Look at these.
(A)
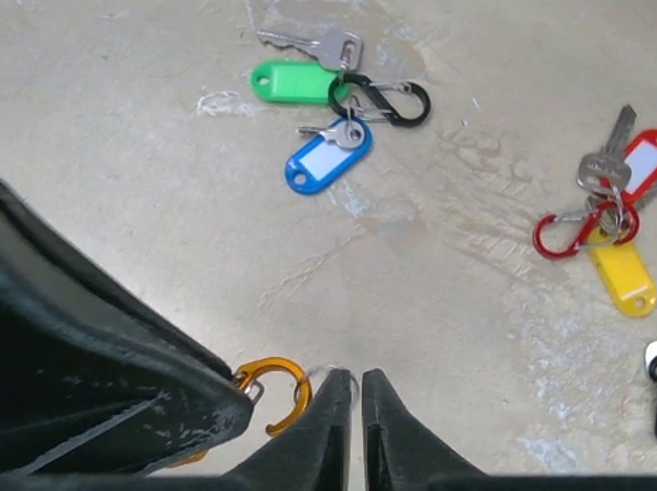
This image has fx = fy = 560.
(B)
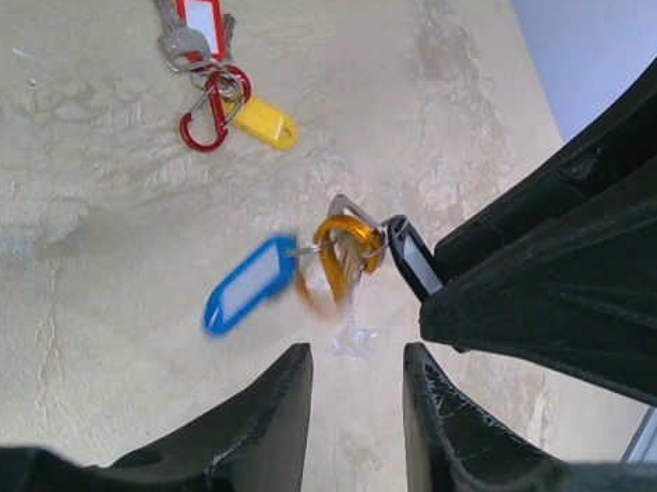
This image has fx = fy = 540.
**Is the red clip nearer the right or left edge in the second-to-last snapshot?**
right

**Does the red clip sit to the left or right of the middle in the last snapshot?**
left

